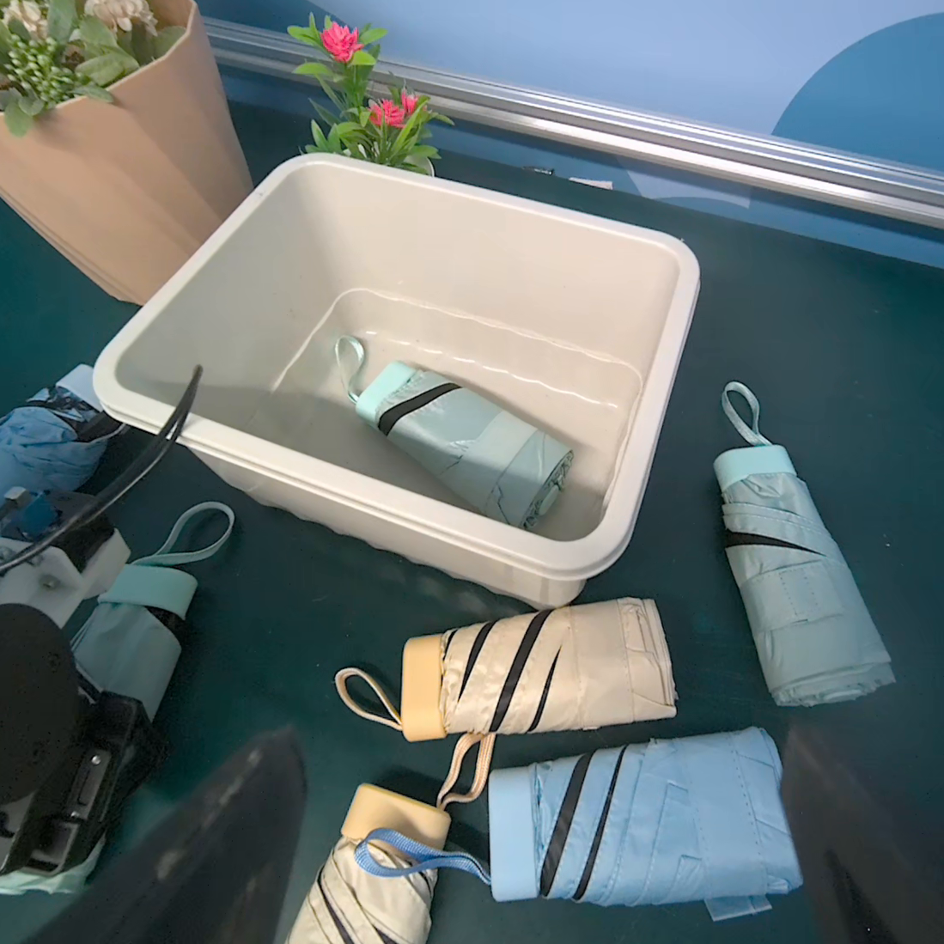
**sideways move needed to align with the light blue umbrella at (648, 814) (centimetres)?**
For the fingers to line up with the light blue umbrella at (648, 814), the hand should shift 6.0 centimetres right.

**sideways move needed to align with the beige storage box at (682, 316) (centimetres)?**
For the fingers to line up with the beige storage box at (682, 316), the hand should shift 8.6 centimetres right.

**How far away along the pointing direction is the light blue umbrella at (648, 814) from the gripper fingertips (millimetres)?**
The gripper's remaining advance to be level with the light blue umbrella at (648, 814) is 132 millimetres.

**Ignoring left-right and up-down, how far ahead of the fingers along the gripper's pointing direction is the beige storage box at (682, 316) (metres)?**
The axial distance from the jaws to the beige storage box at (682, 316) is 0.276 metres.

